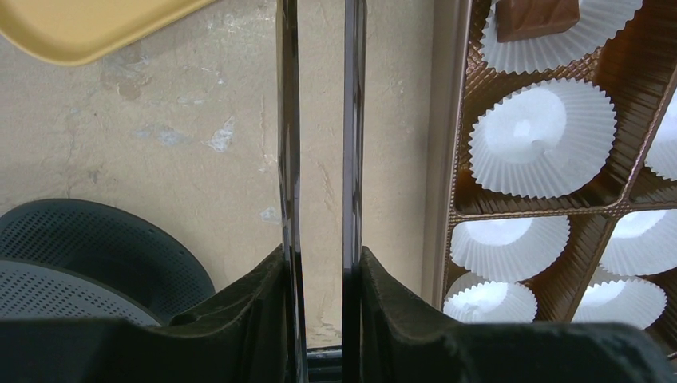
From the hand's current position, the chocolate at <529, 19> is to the right.
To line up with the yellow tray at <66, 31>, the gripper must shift left.
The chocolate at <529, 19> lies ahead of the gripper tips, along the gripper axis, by 3.7 in.
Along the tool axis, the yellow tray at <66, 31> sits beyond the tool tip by 4.2 in.
